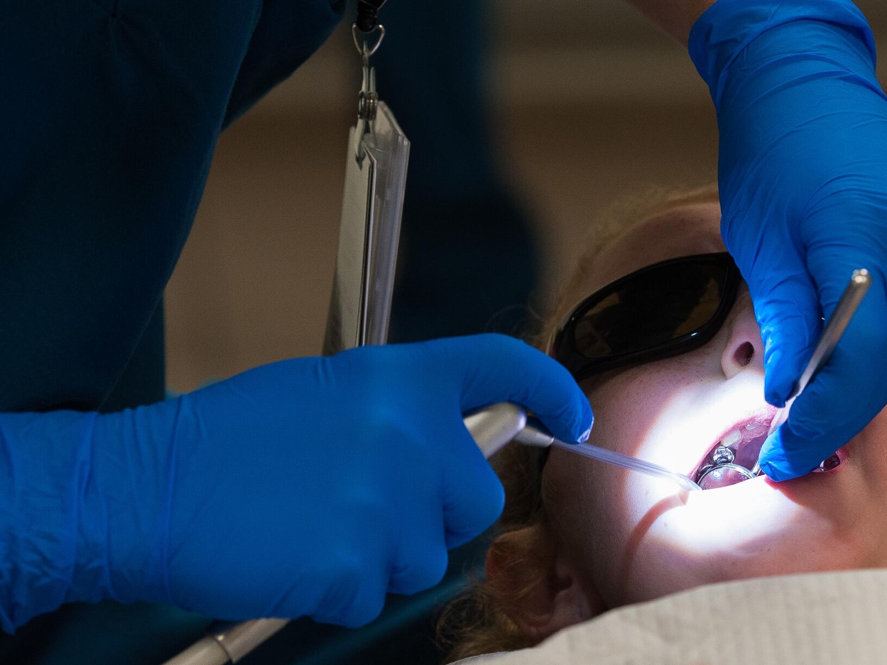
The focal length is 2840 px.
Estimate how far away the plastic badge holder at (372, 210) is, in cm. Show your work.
Edges: (385, 102), (354, 348)
Physical span ≈ 8.4 cm
Apparent span = sqrt((385 - 354)^2 + (348 - 102)^2) = 248 px
Distance = focal length * physical span / apparent span = 2840 * 8.4 / 248 = 96.2 cm
